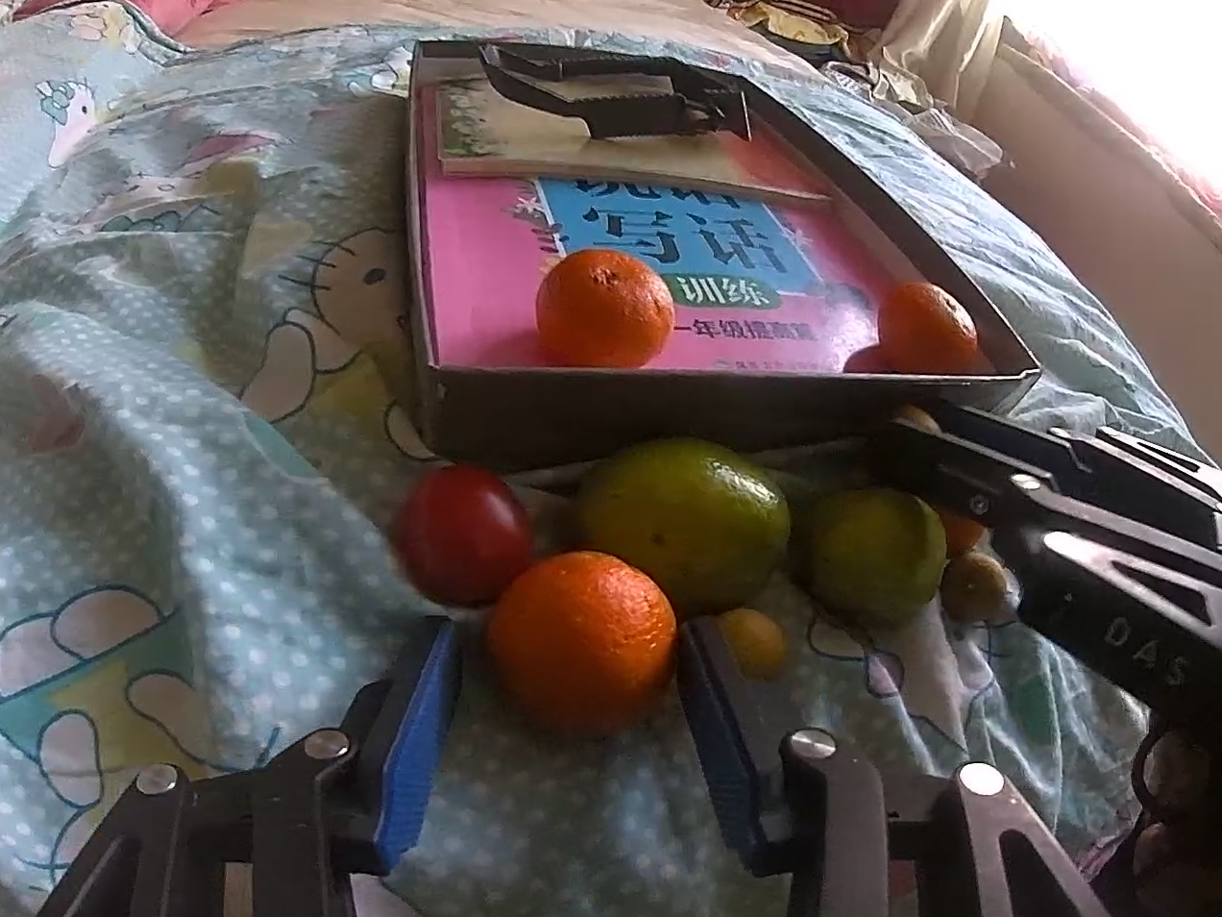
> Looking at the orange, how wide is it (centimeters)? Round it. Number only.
4
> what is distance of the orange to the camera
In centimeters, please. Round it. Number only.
11
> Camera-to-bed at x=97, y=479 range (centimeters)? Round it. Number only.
12
